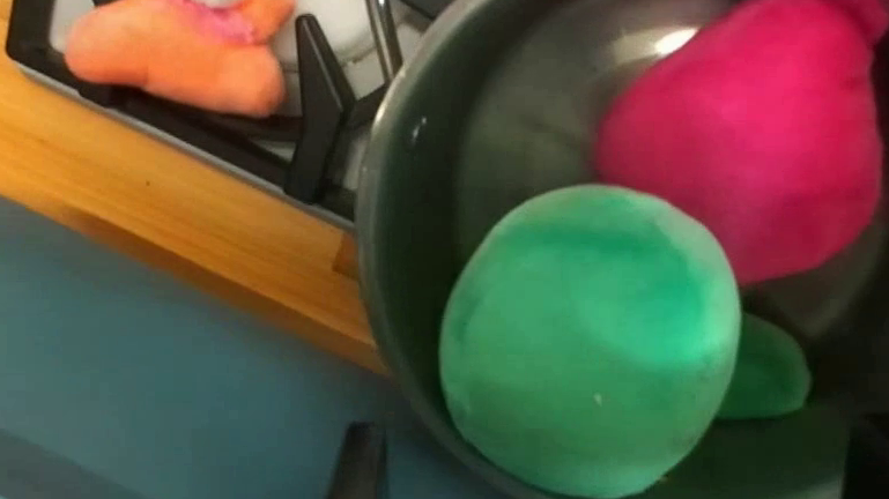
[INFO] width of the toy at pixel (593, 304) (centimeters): 6
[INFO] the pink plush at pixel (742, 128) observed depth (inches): 7
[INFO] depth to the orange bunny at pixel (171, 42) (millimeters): 222
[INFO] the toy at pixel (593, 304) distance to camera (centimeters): 16
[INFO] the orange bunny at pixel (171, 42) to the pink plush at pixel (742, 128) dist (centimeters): 15
